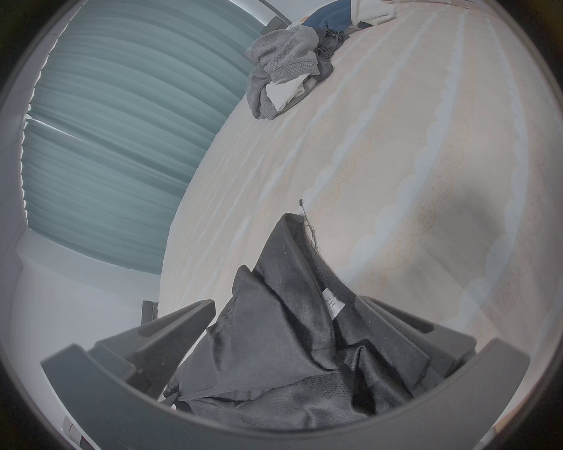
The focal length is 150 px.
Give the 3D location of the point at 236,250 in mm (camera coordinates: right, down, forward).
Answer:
(-68, 37, 223)

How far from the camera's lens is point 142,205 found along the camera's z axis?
1.292 metres

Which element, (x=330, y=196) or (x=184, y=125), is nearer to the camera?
(x=330, y=196)

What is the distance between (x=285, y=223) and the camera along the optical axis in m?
0.137

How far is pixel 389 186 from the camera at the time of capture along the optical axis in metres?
0.099

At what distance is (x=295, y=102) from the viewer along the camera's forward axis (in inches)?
9.42

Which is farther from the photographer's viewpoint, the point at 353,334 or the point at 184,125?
the point at 184,125

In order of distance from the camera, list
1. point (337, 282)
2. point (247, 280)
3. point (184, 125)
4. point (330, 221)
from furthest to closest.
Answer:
1. point (184, 125)
2. point (247, 280)
3. point (330, 221)
4. point (337, 282)

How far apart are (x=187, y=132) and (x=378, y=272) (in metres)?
1.618

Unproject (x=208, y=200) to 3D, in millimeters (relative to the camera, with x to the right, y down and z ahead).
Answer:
(-220, -78, 433)

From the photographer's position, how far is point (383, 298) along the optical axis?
8.2cm

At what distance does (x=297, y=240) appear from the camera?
135 mm

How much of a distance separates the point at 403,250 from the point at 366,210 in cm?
4.0

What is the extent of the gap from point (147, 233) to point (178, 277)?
164.7 cm

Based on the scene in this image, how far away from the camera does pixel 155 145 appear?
3.382ft

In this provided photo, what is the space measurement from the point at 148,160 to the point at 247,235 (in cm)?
161.1

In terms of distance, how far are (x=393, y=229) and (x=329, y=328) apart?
0.080m

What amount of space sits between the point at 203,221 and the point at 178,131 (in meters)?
1.266

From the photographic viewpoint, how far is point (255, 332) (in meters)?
0.127

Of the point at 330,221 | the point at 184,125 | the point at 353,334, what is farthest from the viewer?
the point at 184,125

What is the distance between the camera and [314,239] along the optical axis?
13.5 centimetres

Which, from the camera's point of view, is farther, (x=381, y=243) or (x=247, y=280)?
(x=247, y=280)

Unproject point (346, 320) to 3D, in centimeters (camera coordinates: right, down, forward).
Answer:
(4.3, 6.3, 8.7)
